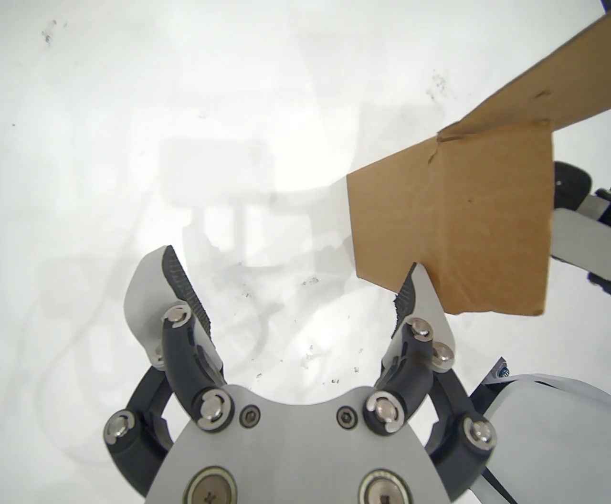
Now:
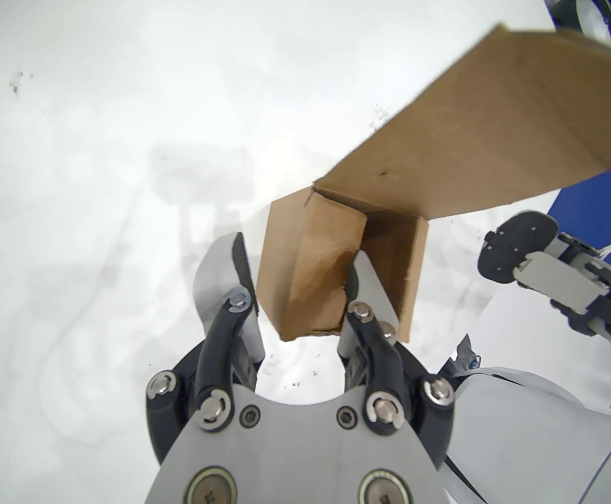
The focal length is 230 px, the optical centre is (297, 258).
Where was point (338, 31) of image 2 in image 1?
out of view
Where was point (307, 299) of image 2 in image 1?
moved
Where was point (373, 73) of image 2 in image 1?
[431, 36]
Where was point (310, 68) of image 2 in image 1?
[364, 25]
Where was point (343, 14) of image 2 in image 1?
out of view
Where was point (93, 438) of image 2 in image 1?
hidden
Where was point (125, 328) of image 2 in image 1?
hidden
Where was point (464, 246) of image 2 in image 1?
hidden
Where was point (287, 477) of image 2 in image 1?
on the gripper
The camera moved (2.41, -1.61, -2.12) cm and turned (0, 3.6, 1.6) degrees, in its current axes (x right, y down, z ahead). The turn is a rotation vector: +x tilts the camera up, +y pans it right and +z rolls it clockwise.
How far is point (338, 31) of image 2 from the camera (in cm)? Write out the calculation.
In image 1: out of view, so can't triangulate
Depth ≈ 18.2 cm
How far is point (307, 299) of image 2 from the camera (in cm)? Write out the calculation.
In image 1: it moved, so can't triangulate
Depth ≈ 12.6 cm
